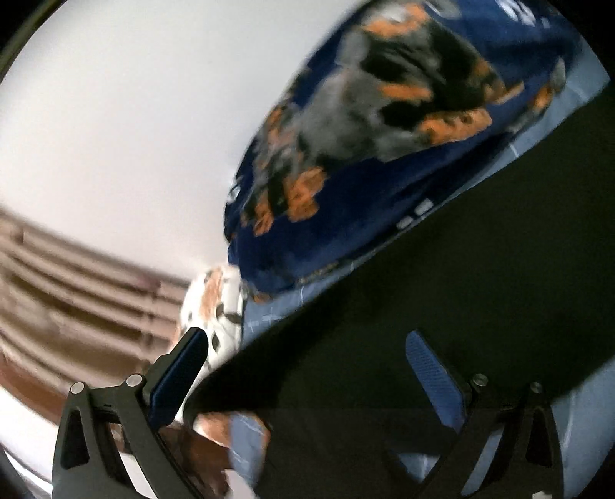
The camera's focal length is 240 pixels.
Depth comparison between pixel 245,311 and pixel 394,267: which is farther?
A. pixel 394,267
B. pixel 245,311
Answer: B
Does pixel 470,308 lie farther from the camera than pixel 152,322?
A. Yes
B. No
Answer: B
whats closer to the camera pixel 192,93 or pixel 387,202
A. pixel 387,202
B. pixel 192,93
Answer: A
